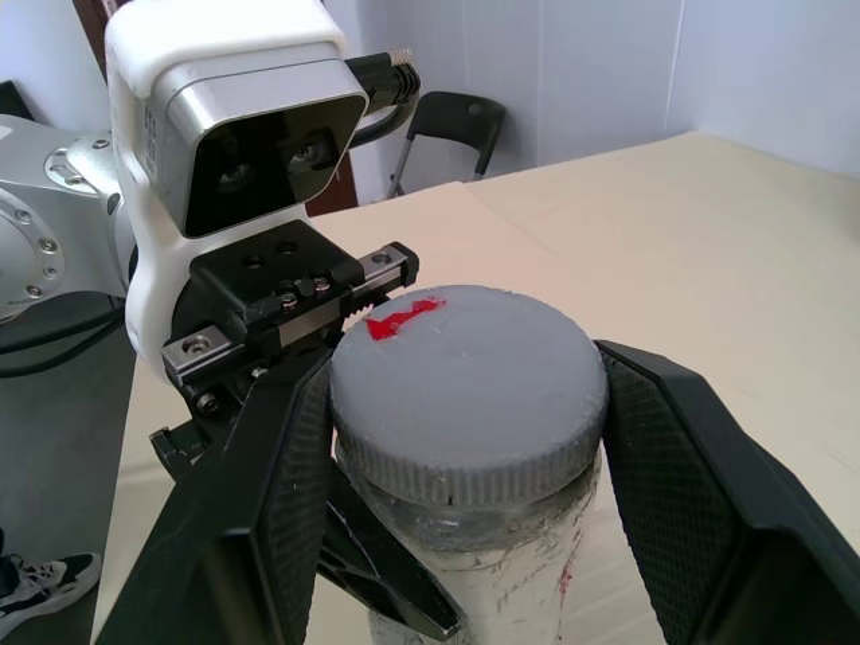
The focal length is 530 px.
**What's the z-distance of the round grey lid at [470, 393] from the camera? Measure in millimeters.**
85 mm

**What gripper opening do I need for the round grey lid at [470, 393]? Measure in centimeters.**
4.5 cm

